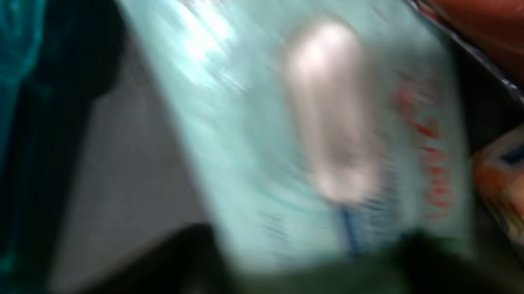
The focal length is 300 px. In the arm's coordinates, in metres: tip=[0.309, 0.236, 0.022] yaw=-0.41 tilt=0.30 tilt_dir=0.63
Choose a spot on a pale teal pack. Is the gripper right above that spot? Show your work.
Pale teal pack: at (319, 132)
Where the gripper would land: (290, 246)
Gap right in the picture ≈ 0.006 m
Gap up in the picture ≈ 0.039 m
Picture right, in the arm's axes = (cos(yaw), sin(yaw)) = (cos(-0.41), sin(-0.41)) = (0.917, -0.399)
Picture up, in the arm's axes = (-sin(yaw), cos(yaw)) = (0.399, 0.917)
Move = gap right × picture right + gap up × picture up = 0.006 × (0.917, -0.399) + 0.039 × (0.399, 0.917) = (0.021, 0.033) m
Target = tip + move = (0.309, 0.236) + (0.021, 0.033) = (0.330, 0.269) m
Distance to move = √(0.021² + 0.033²) = 0.039 m
Lined up (within 0.02 m)? 0.039 ≥ 0.02, so no
